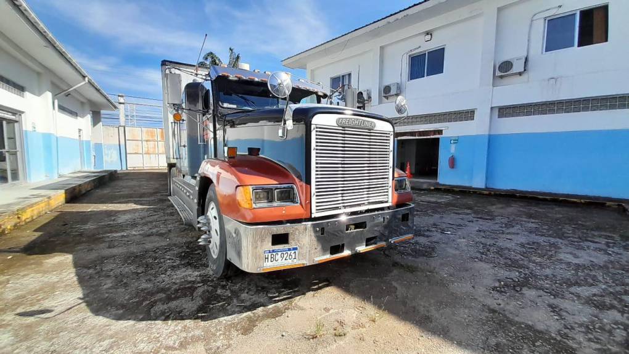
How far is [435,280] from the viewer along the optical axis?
3.15m

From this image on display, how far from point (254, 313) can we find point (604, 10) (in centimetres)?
1177

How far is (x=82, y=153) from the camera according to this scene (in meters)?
16.0

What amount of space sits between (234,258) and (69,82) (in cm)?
1520

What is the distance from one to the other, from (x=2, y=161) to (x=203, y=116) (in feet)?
28.2

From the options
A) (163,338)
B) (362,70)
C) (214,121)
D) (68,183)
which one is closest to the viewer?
(163,338)

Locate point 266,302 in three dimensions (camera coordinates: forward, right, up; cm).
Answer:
(269, -46, -119)

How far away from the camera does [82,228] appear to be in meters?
5.22

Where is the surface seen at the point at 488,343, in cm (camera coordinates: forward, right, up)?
(212, 130, -125)

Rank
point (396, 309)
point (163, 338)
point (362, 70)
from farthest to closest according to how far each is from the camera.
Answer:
point (362, 70)
point (396, 309)
point (163, 338)

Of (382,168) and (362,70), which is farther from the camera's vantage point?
(362,70)

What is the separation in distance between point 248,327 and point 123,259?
243 centimetres

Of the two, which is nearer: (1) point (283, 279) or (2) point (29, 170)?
(1) point (283, 279)

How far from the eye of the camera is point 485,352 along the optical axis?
203 centimetres

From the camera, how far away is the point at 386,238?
10.1 ft

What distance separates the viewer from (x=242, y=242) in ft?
7.98

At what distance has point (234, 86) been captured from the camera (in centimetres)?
403

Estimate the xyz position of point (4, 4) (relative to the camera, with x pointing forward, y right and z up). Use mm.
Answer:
(5867, -6422, 3585)

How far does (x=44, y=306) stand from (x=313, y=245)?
251 cm

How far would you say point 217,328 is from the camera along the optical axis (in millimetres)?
2287

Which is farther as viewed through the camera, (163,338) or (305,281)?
(305,281)

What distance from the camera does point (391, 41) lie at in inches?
490

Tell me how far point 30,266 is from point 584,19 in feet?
44.3
